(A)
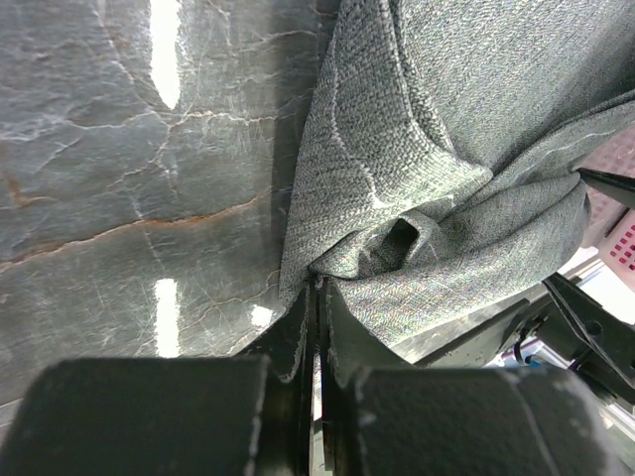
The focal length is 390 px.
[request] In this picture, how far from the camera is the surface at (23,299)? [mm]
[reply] 90 millimeters
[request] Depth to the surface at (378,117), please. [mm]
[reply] 107 millimeters
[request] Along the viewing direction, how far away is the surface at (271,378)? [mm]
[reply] 39 millimeters
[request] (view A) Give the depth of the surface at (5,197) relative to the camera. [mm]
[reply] 76 millimeters
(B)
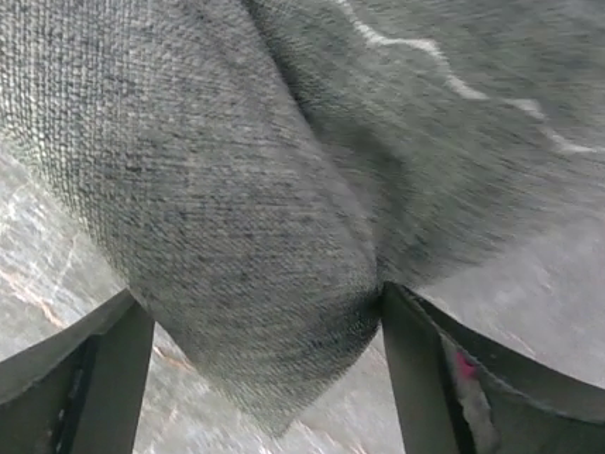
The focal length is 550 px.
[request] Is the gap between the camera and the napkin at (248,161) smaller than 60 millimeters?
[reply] no
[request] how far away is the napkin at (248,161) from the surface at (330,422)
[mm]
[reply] 111 millimeters
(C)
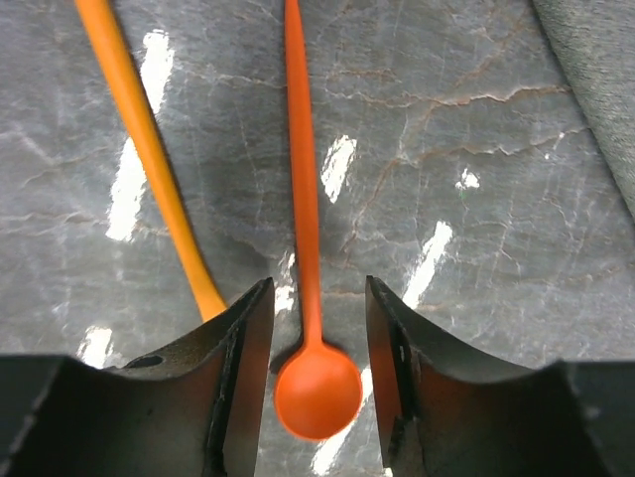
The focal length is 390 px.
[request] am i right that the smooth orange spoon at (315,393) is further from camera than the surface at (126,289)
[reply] yes
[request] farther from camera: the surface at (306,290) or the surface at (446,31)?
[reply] the surface at (306,290)
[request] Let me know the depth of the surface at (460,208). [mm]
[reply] 164 millimeters
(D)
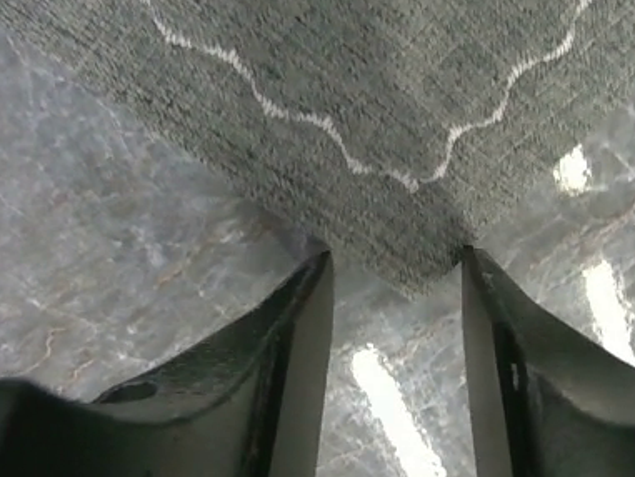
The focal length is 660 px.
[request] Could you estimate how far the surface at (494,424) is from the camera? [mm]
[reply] 98 millimeters
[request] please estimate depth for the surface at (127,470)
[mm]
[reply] 52 millimeters
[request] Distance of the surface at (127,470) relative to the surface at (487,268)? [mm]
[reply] 89 millimeters
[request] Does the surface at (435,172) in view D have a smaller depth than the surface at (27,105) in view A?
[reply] no
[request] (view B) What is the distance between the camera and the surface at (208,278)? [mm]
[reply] 123 millimeters
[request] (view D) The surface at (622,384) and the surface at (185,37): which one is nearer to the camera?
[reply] the surface at (622,384)
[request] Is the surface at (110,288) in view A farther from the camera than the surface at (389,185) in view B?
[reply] no
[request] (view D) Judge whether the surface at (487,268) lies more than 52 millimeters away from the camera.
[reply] yes
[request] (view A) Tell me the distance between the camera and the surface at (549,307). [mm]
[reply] 512 millimeters
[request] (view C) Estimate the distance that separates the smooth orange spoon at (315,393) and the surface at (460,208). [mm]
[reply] 104 millimeters
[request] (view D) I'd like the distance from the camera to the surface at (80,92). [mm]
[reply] 133 millimeters
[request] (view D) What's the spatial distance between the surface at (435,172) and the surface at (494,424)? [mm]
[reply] 61 millimeters
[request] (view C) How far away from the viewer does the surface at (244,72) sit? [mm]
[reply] 123 millimeters
